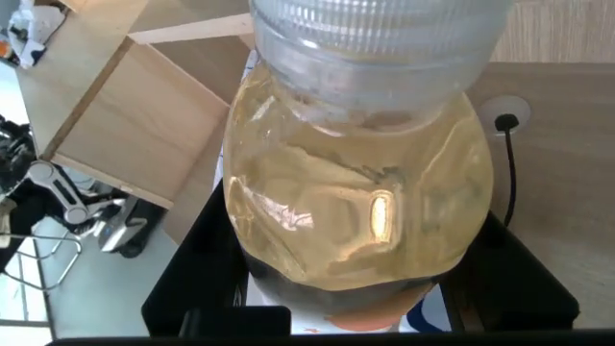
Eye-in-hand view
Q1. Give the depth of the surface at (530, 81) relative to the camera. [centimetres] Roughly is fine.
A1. 40 cm

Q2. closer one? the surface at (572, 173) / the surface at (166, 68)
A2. the surface at (572, 173)

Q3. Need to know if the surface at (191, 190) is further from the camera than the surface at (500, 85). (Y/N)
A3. Y

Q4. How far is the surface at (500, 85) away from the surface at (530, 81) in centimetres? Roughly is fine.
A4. 3 cm

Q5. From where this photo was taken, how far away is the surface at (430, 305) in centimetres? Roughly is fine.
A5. 29 cm

